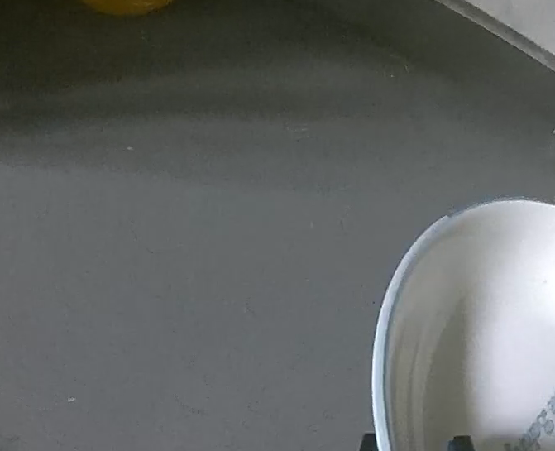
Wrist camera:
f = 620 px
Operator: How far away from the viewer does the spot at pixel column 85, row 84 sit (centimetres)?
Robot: 29.8 centimetres.
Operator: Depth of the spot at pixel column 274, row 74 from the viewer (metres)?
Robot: 0.351 metres.
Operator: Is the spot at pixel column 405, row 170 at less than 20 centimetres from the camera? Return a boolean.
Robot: False
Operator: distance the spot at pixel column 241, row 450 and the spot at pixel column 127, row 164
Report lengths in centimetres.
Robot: 14.2 centimetres.
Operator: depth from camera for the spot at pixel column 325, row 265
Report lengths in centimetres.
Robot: 31.8 centimetres.
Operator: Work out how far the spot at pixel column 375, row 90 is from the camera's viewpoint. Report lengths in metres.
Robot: 0.382 metres.
